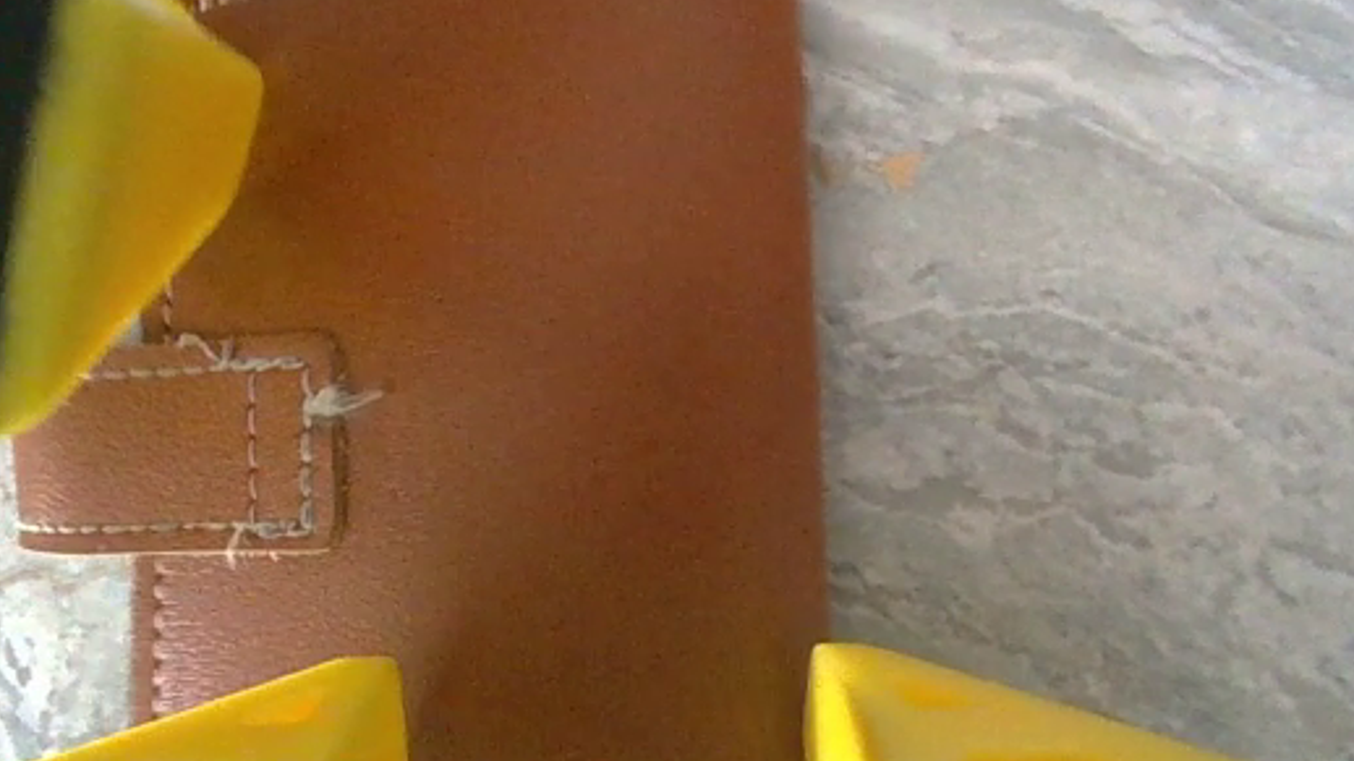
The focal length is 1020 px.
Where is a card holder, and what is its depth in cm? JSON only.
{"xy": [542, 186], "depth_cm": 10.4}
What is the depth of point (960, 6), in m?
0.109
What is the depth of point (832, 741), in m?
0.085
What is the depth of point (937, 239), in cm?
10.9
